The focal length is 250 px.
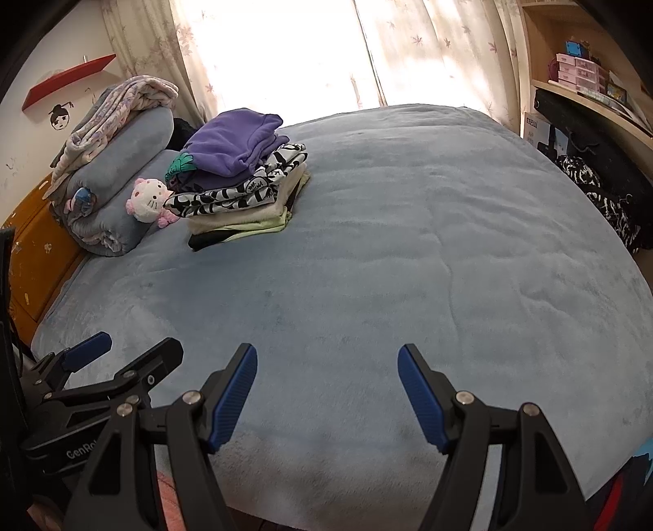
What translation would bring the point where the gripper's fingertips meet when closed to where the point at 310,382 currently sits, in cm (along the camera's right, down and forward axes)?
(-2.3, 8.2, 15.4)

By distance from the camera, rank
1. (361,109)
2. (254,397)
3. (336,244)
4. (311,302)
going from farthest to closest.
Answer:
(361,109) > (336,244) > (311,302) > (254,397)

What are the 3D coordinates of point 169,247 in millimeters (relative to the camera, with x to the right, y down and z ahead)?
(-450, -98, 607)

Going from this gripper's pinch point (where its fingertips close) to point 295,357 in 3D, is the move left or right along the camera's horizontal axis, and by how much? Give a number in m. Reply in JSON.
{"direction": "left", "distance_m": 0.044}

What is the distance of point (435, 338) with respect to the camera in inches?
11.11

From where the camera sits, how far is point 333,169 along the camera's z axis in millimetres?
670

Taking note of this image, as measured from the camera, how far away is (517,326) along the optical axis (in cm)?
25.7

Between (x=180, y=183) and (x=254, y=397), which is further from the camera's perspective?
(x=180, y=183)

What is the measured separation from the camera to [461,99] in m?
0.991

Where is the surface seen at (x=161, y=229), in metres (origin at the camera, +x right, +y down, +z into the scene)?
(-0.583, -0.184, 0.725)

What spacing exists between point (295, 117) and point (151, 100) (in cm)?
84.7

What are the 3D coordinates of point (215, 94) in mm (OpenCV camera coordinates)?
(-708, -1166, 1125)

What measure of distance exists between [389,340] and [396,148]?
2.085 ft

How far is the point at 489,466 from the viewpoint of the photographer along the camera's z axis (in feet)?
0.509

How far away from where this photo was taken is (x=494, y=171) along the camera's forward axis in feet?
1.698

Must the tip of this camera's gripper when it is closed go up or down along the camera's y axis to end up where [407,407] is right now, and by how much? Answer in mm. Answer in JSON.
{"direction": "down", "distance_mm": 96}

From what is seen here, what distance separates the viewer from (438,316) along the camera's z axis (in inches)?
11.94

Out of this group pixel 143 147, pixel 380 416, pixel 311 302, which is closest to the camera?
pixel 380 416

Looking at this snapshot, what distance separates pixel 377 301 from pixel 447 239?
0.583 feet

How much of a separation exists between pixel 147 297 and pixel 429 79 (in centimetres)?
157.7

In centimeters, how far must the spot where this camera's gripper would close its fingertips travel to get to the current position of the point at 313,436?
17.0

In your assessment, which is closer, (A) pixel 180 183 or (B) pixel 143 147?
(A) pixel 180 183

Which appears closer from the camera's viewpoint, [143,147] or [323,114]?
[143,147]

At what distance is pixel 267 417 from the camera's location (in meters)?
0.262

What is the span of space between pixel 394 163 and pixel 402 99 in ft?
2.831

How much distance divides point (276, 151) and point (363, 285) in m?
0.403

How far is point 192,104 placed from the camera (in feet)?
3.587
